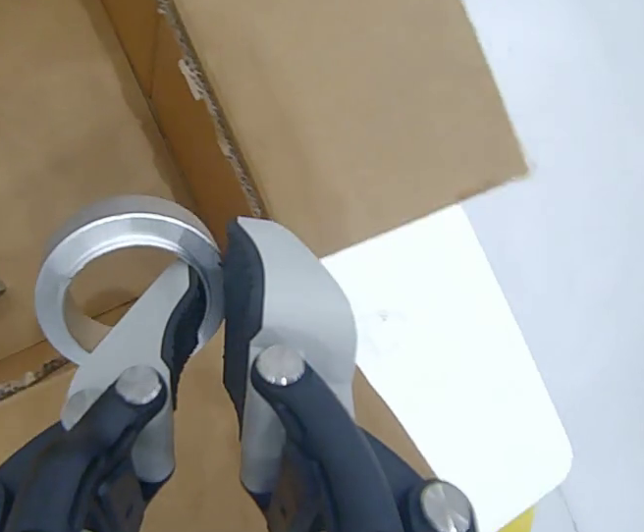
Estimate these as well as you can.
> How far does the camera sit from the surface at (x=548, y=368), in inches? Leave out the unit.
52
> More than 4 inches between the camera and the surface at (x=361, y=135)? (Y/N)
Y
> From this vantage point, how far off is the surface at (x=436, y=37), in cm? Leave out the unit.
22
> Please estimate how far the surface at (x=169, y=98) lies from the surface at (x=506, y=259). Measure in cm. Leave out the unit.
113
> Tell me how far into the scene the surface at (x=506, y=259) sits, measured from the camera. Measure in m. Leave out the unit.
1.28
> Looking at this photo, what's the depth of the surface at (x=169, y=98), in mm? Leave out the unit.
295
